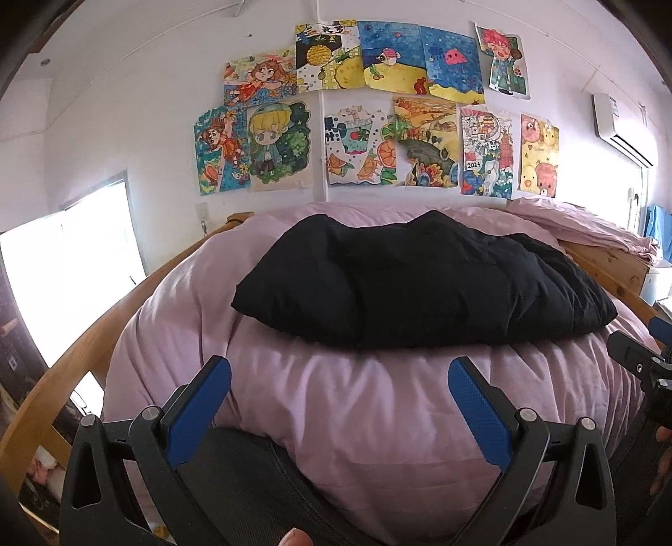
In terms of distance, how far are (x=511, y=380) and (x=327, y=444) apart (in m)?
0.207

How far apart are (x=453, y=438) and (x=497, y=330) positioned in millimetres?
125

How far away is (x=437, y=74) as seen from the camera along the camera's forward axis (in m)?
0.698

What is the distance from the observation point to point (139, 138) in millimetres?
822

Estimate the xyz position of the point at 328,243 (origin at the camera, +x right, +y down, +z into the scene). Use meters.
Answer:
(-0.012, -0.054, 0.357)

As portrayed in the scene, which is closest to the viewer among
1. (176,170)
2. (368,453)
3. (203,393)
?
(203,393)

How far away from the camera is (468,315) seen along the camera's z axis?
0.239 m

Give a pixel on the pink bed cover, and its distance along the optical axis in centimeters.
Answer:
[357, 412], 21.3 centimeters

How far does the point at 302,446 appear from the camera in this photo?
199mm

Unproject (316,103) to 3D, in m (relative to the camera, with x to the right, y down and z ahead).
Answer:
(-0.079, -0.664, 0.788)

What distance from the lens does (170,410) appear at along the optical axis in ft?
0.219

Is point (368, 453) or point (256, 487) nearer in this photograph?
point (256, 487)

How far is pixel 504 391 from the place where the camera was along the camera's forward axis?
0.213 meters

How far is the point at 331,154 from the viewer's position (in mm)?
874

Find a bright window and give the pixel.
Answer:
[67,273]

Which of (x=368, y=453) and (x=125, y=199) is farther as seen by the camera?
(x=125, y=199)

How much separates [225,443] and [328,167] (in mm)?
914

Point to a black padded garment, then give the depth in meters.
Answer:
[420,286], 0.260 meters

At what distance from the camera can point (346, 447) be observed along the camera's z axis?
192 mm

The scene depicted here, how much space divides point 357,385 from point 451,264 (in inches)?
6.53
